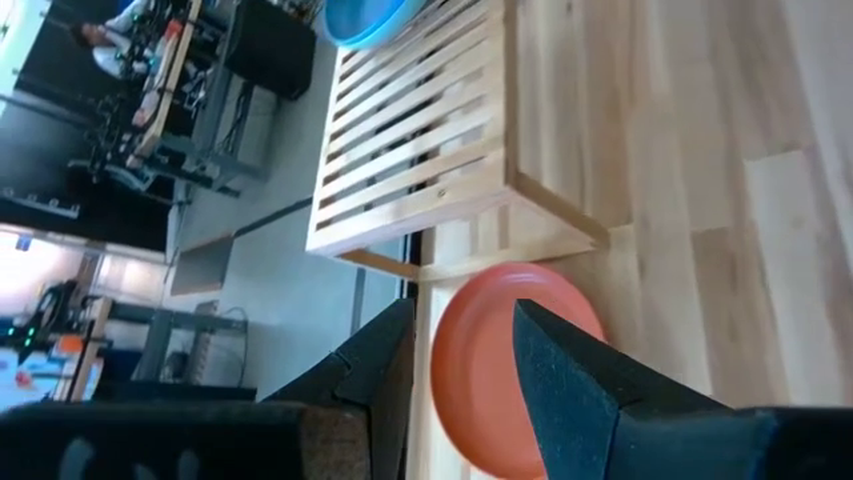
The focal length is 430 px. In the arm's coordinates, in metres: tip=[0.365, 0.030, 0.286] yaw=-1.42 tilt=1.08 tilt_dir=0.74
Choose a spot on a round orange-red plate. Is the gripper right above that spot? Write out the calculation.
Round orange-red plate: pixel (481, 408)
Spot straight below the gripper: (756, 408)
Offset right in the picture: about -0.230 m
Offset up in the picture: about 0.018 m
Picture right, in the arm's axes = (cos(yaw), sin(yaw)) = (cos(-1.42), sin(-1.42)) = (0.150, -0.989)
Picture up, in the arm's axes = (-sin(yaw), cos(yaw)) = (0.989, 0.150)
Move = offset right * picture right + offset up * picture up = -0.230 * (0.150, -0.989) + 0.018 * (0.989, 0.150) = (-0.017, 0.230) m
Goal = tip + move = (0.365, 0.030) + (-0.017, 0.230) = (0.348, 0.260) m
Length of the move = sqrt((-0.017)^2 + 0.230^2) = 0.231 m
Lined up (within 0.02 m)? 0.231 >= 0.02, so no
